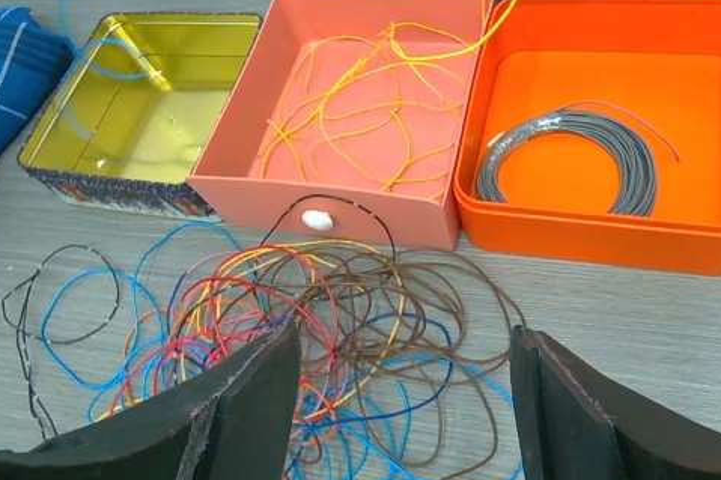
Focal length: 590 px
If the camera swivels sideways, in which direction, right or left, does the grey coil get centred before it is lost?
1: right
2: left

1

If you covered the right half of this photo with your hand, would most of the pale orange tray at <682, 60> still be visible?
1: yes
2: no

2

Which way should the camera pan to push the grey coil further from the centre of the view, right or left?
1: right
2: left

2

